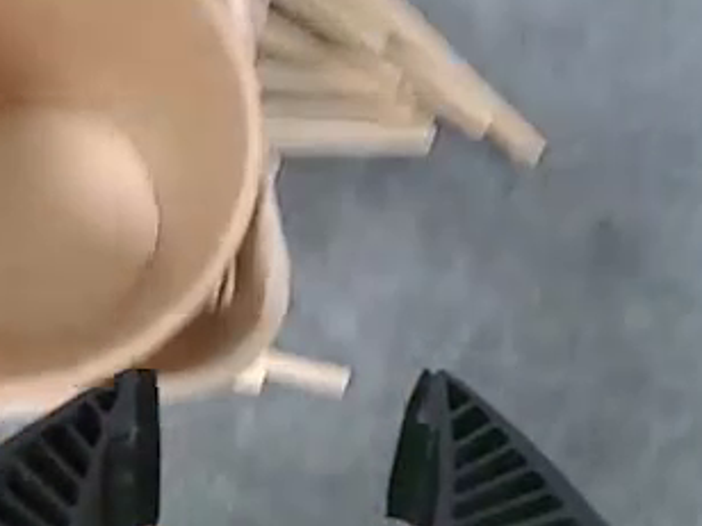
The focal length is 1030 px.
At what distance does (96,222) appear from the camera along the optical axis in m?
0.209

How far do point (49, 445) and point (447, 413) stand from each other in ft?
0.153

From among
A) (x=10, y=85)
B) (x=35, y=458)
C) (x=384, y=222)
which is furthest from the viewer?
(x=384, y=222)

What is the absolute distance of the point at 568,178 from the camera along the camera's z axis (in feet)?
1.110

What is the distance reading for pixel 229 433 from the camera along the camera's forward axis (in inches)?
12.08

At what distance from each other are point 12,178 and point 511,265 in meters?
0.174

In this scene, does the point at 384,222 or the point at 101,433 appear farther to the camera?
the point at 384,222

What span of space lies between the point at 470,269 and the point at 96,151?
0.491 ft

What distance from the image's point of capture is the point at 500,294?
0.330m

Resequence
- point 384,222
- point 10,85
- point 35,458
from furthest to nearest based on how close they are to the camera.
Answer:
point 384,222 → point 10,85 → point 35,458

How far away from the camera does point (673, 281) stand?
0.345m

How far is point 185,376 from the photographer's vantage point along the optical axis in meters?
0.143

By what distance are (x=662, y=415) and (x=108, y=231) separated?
203mm

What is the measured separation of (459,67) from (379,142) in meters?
0.035

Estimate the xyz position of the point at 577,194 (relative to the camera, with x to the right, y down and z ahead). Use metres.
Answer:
(0.070, -0.022, 0.339)

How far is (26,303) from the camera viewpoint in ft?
0.666

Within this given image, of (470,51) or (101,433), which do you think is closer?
(101,433)

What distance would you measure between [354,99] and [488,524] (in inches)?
8.93

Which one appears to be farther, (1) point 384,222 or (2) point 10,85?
(1) point 384,222

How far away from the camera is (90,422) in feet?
0.395

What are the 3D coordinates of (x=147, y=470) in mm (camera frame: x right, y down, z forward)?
(-24, 25, 123)

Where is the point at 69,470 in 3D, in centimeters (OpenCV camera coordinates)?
(-3.0, 2.3, 11.1)

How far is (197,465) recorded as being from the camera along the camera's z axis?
0.304 m
